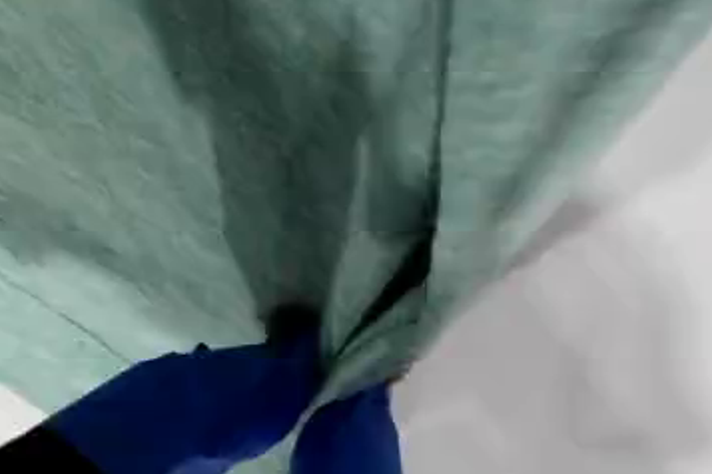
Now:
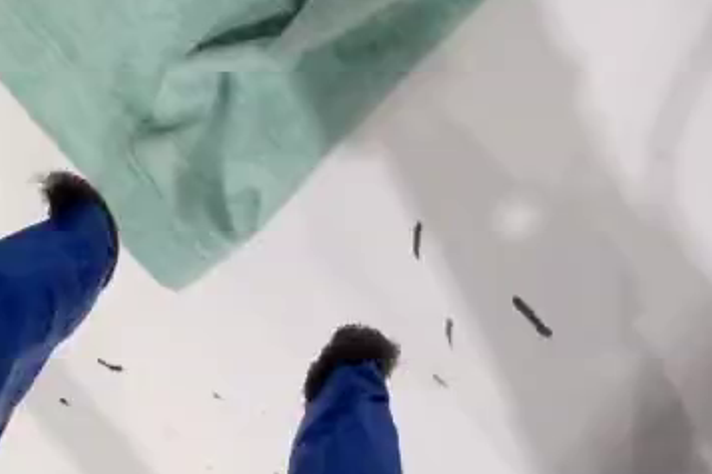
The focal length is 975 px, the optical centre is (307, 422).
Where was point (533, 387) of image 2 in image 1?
out of view
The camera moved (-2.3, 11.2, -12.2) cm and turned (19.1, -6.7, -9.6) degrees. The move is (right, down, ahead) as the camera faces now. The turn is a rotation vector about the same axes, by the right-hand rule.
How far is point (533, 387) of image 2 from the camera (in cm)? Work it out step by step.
In image 1: out of view, so can't triangulate
Depth by eye ≈ 28.9 cm
